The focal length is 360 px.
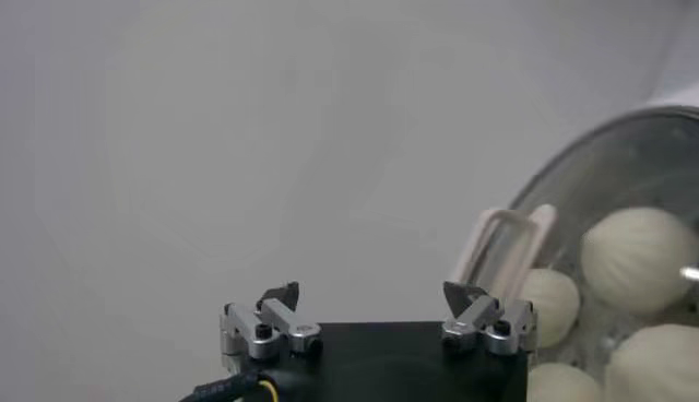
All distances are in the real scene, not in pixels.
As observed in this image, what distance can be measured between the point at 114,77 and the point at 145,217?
0.242 meters

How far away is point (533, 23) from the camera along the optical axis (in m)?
0.638

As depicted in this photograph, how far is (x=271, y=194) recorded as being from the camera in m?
0.600

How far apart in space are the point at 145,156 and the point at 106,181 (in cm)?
7.5

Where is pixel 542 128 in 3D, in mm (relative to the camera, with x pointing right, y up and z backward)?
(330, 133, -622)

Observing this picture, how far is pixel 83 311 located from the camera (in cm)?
57.2

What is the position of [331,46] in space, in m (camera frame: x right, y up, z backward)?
(-0.037, 0.273, -0.620)

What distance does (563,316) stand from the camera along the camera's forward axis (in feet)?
1.051

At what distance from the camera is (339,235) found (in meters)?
0.601

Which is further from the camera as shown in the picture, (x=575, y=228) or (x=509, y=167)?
(x=509, y=167)

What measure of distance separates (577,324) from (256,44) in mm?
606

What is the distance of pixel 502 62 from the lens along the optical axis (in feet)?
2.069

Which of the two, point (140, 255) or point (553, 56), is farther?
point (553, 56)

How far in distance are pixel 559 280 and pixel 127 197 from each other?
24.55 inches

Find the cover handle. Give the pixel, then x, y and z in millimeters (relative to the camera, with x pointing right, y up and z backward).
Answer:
(504,250), at (158, -48, -373)

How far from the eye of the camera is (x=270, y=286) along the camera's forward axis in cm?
59.2

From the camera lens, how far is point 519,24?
63.7 centimetres

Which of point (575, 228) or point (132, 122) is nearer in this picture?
point (575, 228)
